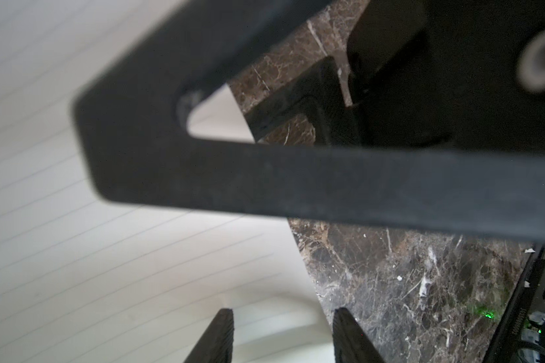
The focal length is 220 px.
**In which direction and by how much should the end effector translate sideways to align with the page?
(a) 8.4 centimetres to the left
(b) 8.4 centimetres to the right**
(a) 8.4 centimetres to the left

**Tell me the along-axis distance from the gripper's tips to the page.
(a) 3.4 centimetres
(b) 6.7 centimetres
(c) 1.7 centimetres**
(c) 1.7 centimetres

